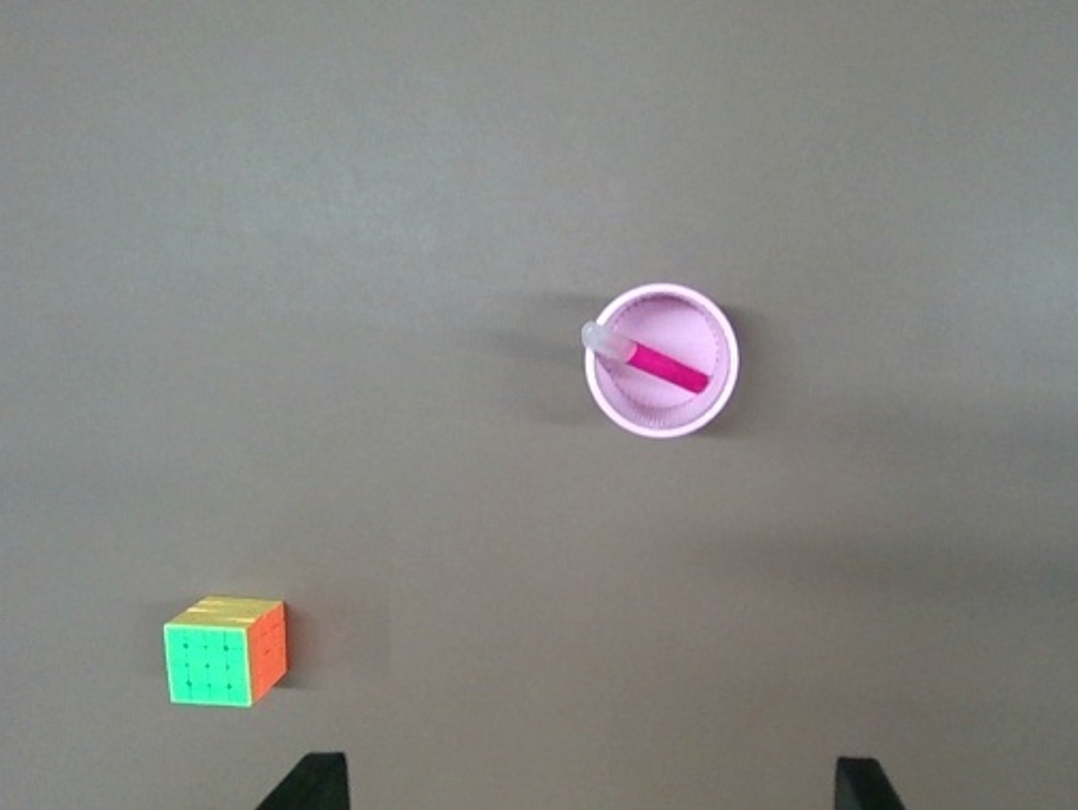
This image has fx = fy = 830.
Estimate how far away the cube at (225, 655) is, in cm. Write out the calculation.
Actual size ≈ 7.8 cm
Endpoints: (225, 597), (225, 704)
Apparent size = 704 - 597 = 107 px
Distance = focal length × actual size / apparent size = 830 × 7.8 / 107 = 60.5 cm
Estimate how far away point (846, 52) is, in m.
0.533
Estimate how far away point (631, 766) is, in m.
0.648
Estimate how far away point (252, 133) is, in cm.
55.2
